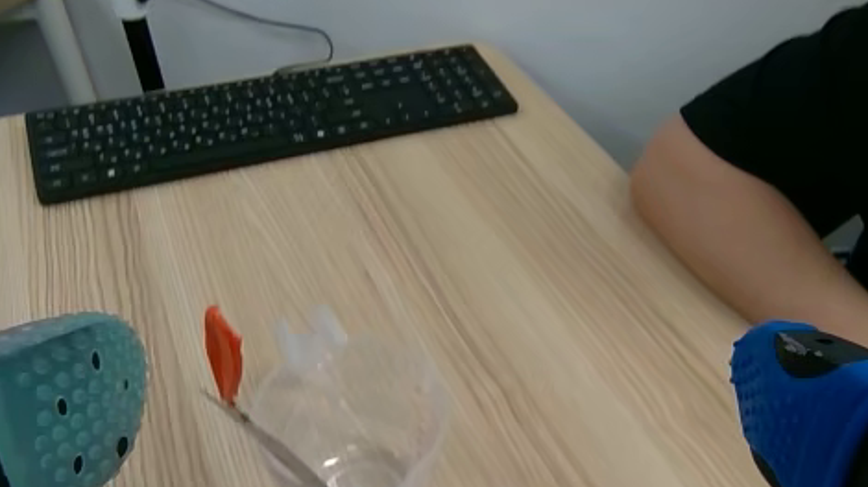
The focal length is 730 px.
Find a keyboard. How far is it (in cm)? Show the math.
Position in the image: (257, 113)
Opposite edges: (32, 160), (494, 73)
Apparent span = √((494 − 32)² + (160 − 73)²) = 470 px
Actual span ≈ 40.8 cm
Distance from the camera = focal length × actual span / apparent span = 730 × 40.8 / 470 = 63.4 cm
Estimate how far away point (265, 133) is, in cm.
61.6
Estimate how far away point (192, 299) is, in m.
0.50
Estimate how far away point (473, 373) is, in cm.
47.3
